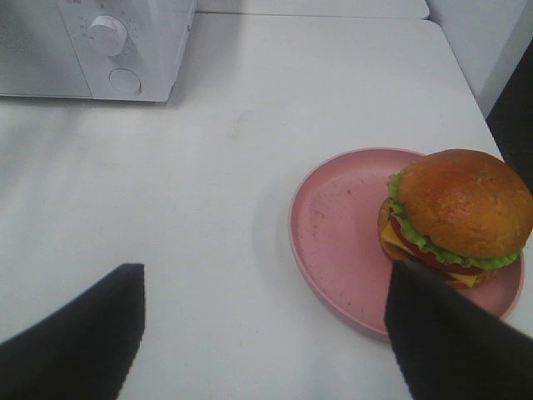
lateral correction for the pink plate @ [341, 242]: Right
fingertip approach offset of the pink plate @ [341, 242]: 24.8 centimetres
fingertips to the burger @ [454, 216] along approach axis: 17.4 centimetres
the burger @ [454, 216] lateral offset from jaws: Right 14.1 centimetres
